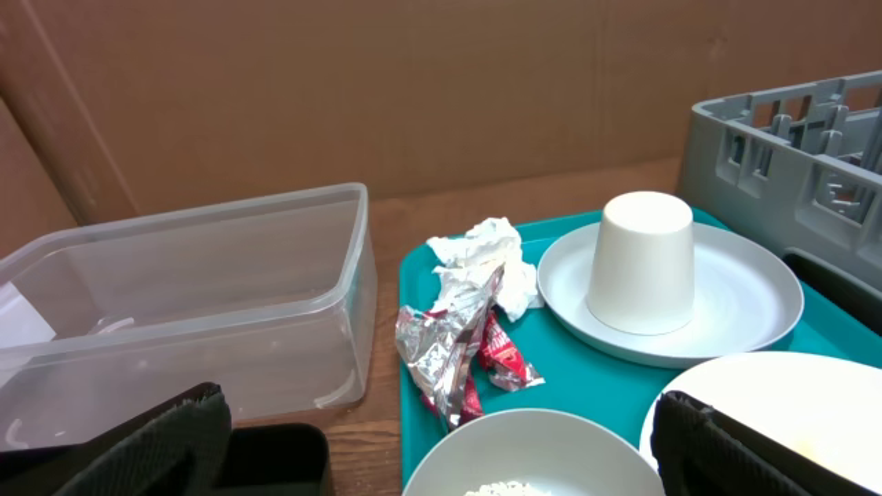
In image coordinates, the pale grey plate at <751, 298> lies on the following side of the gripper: right.
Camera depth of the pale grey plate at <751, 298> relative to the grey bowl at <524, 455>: farther.
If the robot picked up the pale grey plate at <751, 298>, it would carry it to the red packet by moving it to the left in the frame.
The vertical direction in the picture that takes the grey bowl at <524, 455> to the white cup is up.
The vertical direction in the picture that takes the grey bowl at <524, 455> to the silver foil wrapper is up.
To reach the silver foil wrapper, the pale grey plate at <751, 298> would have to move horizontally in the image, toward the left.
